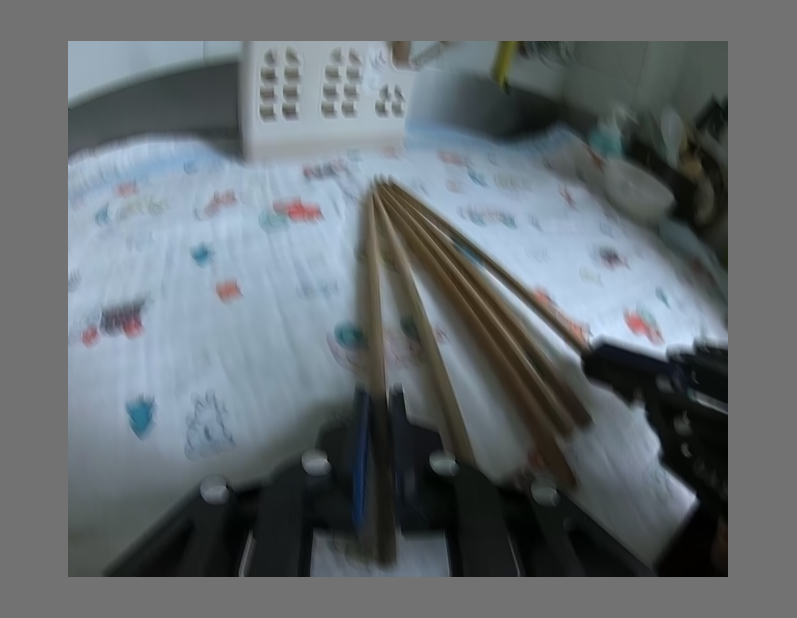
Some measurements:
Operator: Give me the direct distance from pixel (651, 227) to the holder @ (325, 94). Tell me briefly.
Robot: Just about 474mm.
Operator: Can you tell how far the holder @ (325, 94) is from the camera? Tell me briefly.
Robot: 265mm, roughly.
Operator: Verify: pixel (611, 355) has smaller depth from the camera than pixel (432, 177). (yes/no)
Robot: yes
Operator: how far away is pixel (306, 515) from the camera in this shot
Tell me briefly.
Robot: Approximately 60mm.
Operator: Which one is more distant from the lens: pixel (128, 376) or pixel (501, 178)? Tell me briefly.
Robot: Pixel (501, 178).
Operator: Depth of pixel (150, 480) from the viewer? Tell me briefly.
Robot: The depth is 84mm.
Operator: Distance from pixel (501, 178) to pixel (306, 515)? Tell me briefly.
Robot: approx 373mm
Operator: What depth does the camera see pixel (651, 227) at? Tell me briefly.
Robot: Somewhere near 376mm.
